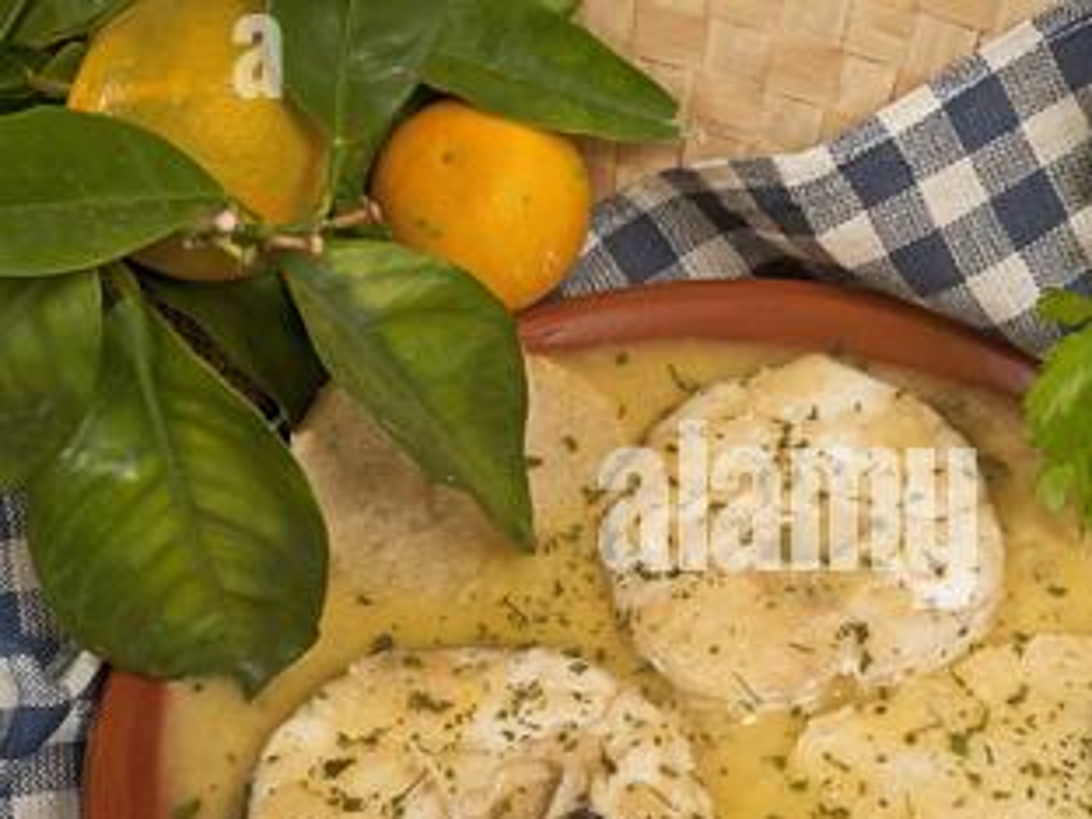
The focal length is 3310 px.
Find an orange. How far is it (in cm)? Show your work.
Position in the image: (488, 197)
Edges: (390, 141), (579, 250)
Apparent size = sqrt((579 - 390)^2 + (250 - 141)^2) = 218 px
Actual size ≈ 5.0 cm
Distance = focal length * actual size / apparent size = 3310 * 5.0 / 218 = 75.9 cm
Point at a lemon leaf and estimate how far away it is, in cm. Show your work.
Position in the image: (176, 519)
Edges: (110, 313), (253, 691)
Apparent size = sqrt((253 - 110)^2 + (691 - 313)^2) = 404 px
Actual size ≈ 8.7 cm
Distance = focal length * actual size / apparent size = 3310 * 8.7 / 404 = 71.3 cm
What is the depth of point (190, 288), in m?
0.76
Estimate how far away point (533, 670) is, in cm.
72.6
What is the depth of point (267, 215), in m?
0.73
